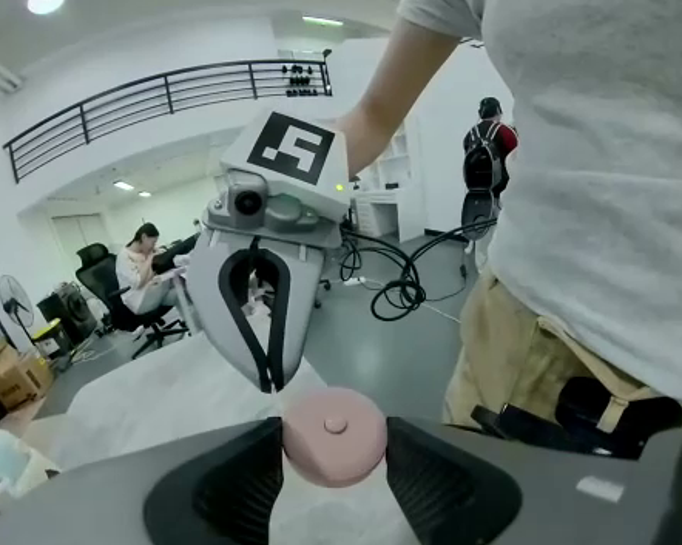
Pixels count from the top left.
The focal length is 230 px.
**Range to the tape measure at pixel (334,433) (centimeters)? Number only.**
8.6

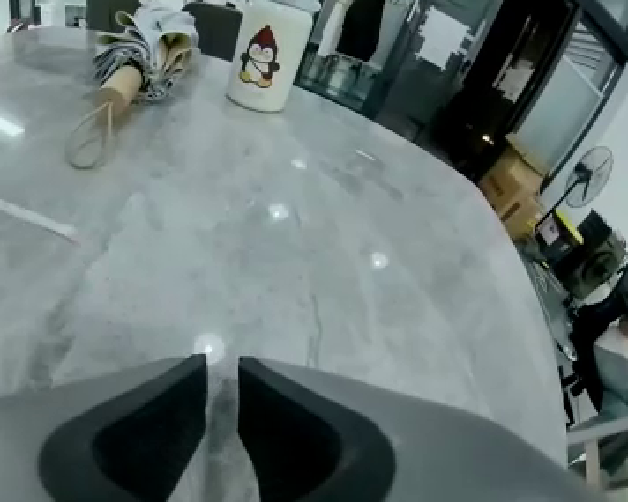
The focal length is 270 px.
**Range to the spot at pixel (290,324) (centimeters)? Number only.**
14.2

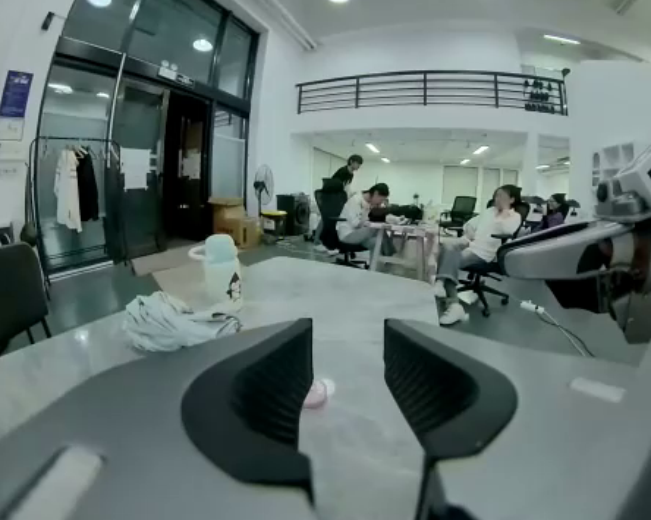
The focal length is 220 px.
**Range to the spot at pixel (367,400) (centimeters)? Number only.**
31.2

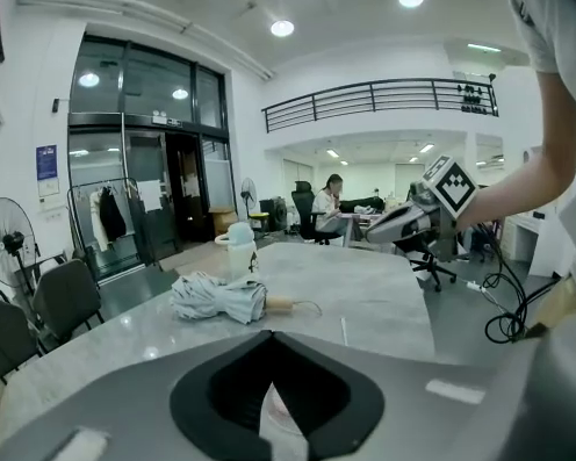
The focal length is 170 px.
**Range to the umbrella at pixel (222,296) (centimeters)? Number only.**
34.3

